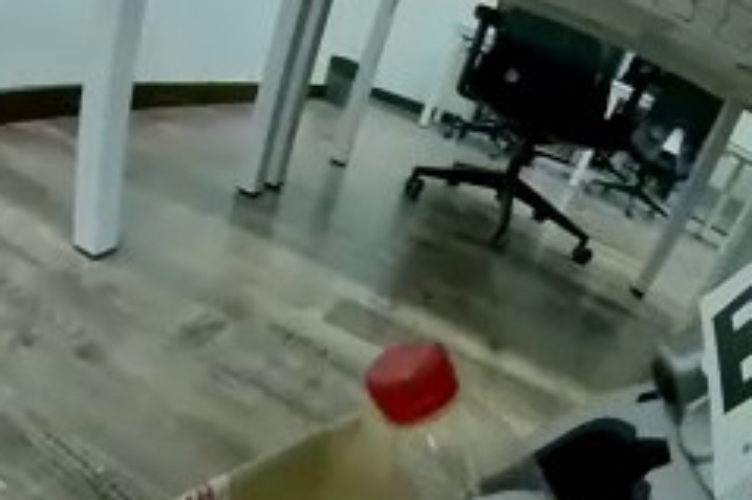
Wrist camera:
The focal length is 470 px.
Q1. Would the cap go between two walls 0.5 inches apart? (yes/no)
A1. no

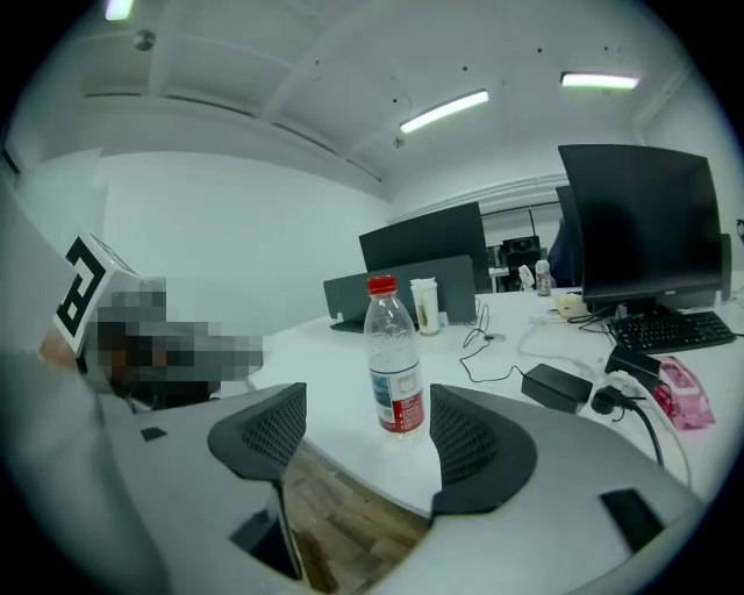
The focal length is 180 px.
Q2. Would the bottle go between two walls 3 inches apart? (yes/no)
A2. yes

